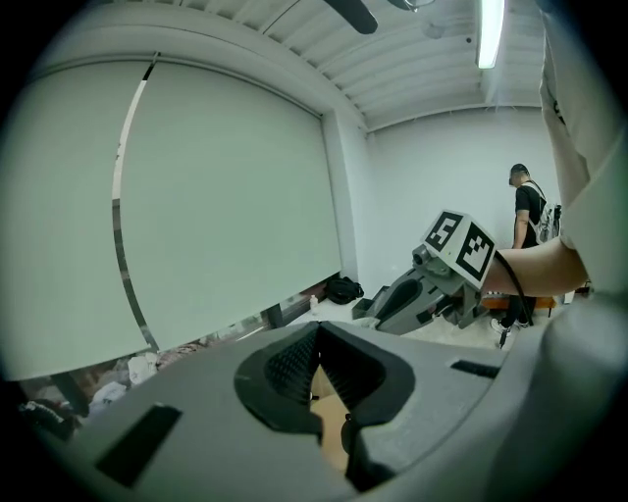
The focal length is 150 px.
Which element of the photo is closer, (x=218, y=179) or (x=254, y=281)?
(x=218, y=179)

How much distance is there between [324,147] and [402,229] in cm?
171.3

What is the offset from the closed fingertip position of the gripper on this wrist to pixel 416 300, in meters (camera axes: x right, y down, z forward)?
(0.123, 0.013, 0.056)

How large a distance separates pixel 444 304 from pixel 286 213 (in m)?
1.18

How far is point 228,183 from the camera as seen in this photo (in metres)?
0.83

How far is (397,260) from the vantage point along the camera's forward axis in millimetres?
2335

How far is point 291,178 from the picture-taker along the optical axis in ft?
4.03

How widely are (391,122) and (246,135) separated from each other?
2.27 metres

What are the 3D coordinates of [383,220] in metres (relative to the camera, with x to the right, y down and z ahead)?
(1.138, -0.507, 2.350)

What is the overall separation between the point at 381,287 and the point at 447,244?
254.0 cm

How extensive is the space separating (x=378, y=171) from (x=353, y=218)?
1.31m

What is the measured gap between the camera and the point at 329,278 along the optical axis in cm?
175.0

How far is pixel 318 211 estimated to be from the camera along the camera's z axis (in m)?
1.49

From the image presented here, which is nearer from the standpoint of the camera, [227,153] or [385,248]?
[227,153]

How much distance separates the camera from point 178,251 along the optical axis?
2.068 feet

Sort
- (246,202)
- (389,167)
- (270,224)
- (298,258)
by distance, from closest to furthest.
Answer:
1. (246,202)
2. (270,224)
3. (298,258)
4. (389,167)

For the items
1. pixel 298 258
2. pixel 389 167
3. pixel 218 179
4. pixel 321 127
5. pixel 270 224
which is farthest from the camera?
pixel 389 167

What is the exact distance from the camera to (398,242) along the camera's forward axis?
7.461 feet

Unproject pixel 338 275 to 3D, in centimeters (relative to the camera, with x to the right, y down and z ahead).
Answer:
(28.3, 31.8, 184.9)

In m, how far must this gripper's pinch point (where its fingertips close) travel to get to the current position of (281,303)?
1.52

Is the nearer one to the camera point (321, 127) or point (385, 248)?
point (321, 127)

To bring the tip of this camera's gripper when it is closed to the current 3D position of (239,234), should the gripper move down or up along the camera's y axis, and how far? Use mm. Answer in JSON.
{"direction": "up", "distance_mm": 154}

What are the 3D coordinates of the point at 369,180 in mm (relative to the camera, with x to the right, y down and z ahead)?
(800, -1034, 2020)

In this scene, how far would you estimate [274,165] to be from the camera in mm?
1089

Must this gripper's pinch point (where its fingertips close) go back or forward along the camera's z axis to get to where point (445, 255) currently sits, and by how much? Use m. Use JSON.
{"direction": "forward", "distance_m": 0.029}

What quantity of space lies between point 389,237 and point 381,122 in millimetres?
1967

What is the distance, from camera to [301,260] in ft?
4.33
